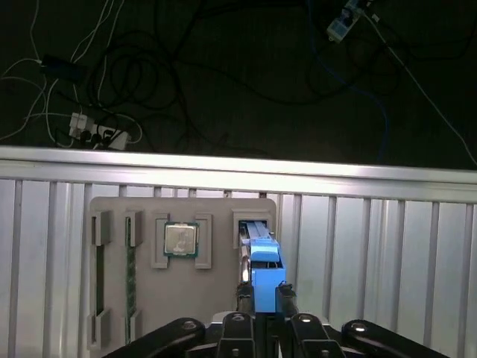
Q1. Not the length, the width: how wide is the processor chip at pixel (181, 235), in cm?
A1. Around 3.4 centimeters, I'd say.

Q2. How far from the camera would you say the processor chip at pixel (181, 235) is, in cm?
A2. The processor chip at pixel (181, 235) sits about 31.0 centimeters away.

